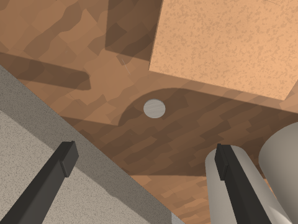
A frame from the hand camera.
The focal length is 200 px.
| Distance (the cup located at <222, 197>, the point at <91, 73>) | 149 millimetres |
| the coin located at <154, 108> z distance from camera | 186 millimetres |
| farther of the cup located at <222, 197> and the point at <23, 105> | the point at <23, 105> |
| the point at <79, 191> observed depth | 550 millimetres |
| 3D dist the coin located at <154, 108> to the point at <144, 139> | 40 millimetres |
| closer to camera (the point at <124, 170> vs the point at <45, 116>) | the point at <124, 170> |
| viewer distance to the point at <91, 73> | 173 millimetres |
